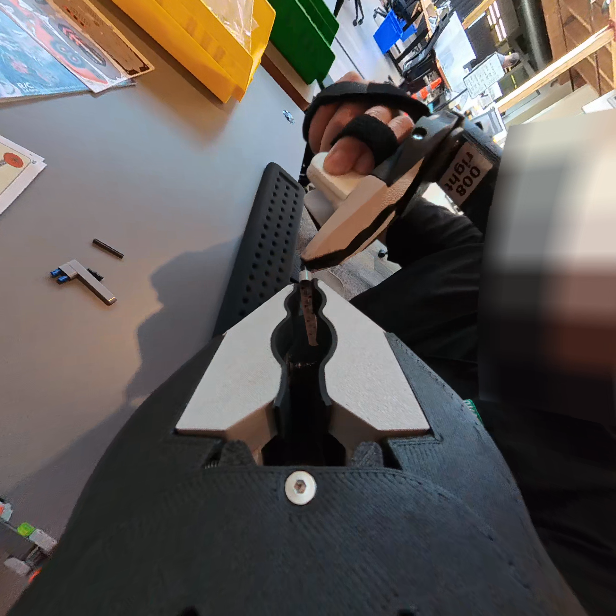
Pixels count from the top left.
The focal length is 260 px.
Point (470, 76) — depth in cm?
286.4 cm.

Straight-line distance, point (17, 270) to point (320, 414) in cm?
38.1 cm.

In this picture, how far from the camera is point (70, 162) in cm?
29.4 cm.

